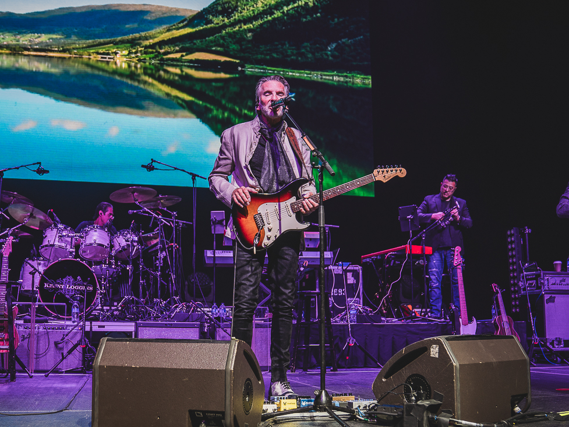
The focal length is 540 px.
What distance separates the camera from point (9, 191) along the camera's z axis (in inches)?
283

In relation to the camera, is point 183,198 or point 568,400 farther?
point 183,198

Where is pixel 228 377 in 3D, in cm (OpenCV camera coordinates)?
(-23, 66, 213)

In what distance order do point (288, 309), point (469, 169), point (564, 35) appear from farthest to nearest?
point (469, 169) → point (564, 35) → point (288, 309)

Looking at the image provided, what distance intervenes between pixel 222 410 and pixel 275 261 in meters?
1.34

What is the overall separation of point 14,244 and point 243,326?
20.8ft

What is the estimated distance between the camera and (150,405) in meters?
2.23

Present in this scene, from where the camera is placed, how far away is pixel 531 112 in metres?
8.54

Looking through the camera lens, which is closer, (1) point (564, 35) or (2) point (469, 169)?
(1) point (564, 35)

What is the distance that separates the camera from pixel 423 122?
32.7 feet

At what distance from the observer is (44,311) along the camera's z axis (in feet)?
25.4

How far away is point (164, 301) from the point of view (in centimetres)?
788

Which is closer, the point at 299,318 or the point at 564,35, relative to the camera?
the point at 299,318

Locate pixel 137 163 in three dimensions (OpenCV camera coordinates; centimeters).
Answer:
(-231, -78, 830)

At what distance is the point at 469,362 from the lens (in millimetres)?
2556

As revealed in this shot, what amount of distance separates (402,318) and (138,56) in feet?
19.4

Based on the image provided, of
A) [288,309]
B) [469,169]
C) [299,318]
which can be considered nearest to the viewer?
[288,309]

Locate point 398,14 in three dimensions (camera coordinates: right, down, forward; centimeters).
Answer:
(200, -355, 1008)

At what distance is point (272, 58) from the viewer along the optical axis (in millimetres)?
9204

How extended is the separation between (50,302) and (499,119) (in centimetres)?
747

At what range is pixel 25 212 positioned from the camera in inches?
276

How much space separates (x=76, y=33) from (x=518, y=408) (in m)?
8.07

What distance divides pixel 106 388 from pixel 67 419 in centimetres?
62
